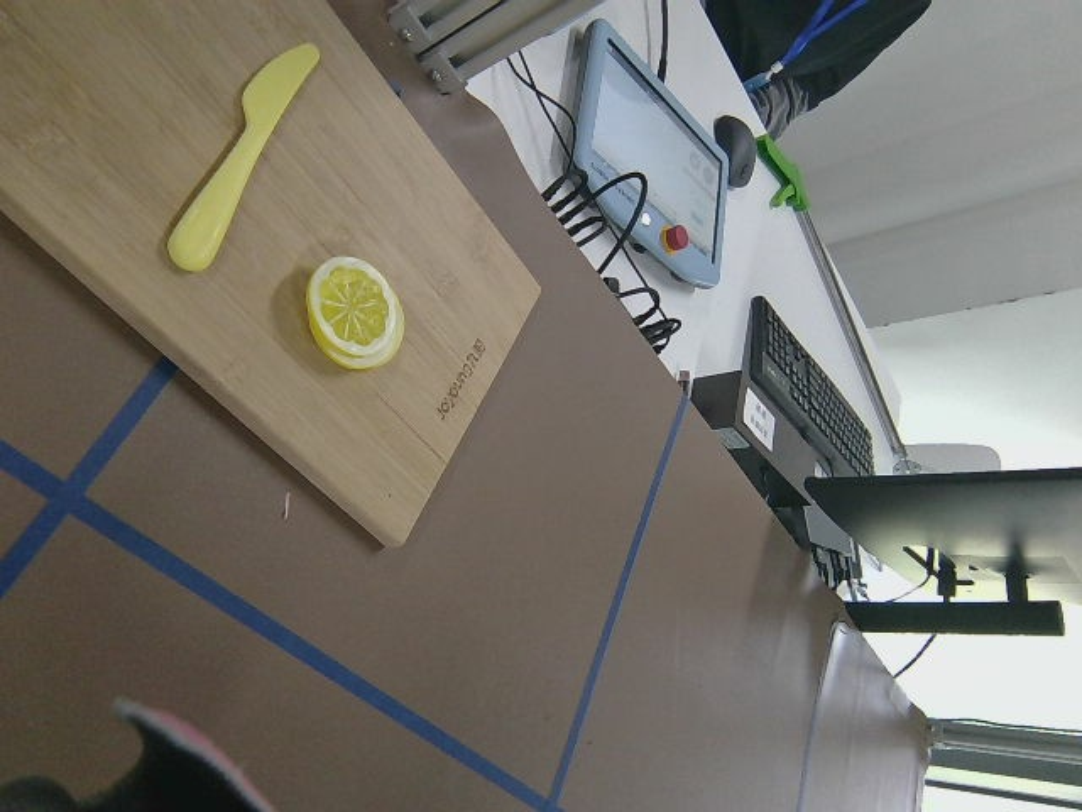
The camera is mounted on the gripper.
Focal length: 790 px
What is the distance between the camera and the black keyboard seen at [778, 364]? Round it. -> I'd estimate 44 in.
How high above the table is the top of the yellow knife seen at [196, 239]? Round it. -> Its top is 1 in up.
